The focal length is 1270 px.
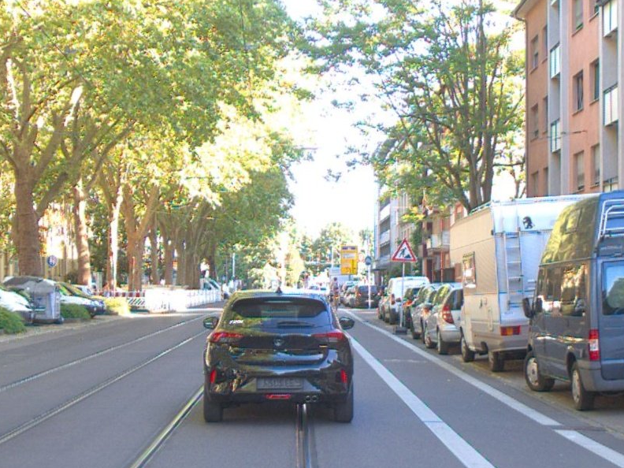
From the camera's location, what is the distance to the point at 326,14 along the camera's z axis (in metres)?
55.6

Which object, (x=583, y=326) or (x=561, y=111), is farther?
(x=561, y=111)

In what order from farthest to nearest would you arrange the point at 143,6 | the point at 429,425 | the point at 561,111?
the point at 561,111
the point at 143,6
the point at 429,425

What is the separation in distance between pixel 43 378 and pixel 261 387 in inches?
336

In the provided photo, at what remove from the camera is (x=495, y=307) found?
22.7 m

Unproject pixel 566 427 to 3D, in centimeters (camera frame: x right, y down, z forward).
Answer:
(286, 207, 1422)

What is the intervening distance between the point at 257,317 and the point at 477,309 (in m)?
11.6

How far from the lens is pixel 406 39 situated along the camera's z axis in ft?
174

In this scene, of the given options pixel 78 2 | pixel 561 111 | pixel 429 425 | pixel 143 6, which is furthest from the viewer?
pixel 561 111

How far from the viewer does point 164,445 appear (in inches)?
492

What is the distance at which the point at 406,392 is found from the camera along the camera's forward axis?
59.9ft

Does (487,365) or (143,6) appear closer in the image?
(487,365)

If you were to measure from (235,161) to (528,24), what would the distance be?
23423 mm

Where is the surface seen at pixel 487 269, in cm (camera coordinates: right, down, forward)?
(321, 61, 2328)

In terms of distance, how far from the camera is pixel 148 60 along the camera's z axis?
4136 cm

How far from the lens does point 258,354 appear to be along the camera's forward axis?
13.5 m

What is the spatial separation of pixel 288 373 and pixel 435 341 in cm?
1897

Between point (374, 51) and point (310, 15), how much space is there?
5504 millimetres

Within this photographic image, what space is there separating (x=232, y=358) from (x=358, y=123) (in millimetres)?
52704

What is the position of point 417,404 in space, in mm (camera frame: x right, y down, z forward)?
(1387, 2125, 16561)

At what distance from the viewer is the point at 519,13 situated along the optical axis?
5835 cm

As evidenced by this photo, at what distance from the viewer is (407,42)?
53.8 metres
